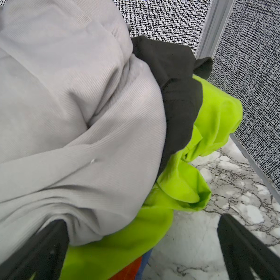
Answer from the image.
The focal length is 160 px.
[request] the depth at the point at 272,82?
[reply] 27.4 centimeters
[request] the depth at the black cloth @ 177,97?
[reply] 11.4 centimeters
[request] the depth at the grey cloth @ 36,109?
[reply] 8.7 centimeters
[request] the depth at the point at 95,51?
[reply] 10.0 centimeters
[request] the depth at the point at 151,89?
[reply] 10.5 centimeters
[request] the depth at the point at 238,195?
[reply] 21.2 centimeters
